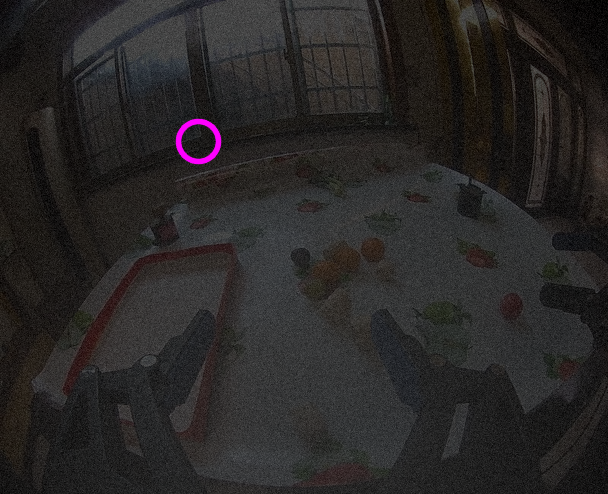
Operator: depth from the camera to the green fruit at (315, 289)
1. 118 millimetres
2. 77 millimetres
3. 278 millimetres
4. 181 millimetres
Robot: 3
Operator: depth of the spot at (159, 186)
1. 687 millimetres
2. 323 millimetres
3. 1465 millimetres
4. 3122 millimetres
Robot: 3
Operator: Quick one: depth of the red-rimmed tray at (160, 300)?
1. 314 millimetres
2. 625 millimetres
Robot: 1
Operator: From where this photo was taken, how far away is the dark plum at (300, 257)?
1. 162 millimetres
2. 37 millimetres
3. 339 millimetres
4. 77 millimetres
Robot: 3
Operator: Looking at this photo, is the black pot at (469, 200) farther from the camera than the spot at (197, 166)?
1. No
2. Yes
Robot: 1
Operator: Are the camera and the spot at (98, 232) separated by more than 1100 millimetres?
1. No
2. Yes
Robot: 2
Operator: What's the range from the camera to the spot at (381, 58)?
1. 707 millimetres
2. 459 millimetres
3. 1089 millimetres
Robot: 3
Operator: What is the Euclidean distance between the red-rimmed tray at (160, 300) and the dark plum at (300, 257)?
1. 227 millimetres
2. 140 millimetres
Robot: 1
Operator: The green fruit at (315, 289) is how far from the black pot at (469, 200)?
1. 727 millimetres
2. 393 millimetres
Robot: 2
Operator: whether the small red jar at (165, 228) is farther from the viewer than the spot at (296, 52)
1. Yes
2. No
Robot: 2
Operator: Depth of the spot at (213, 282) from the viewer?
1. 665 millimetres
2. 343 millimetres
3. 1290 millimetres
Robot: 2
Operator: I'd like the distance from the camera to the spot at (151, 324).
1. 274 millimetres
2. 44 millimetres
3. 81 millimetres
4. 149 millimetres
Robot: 1
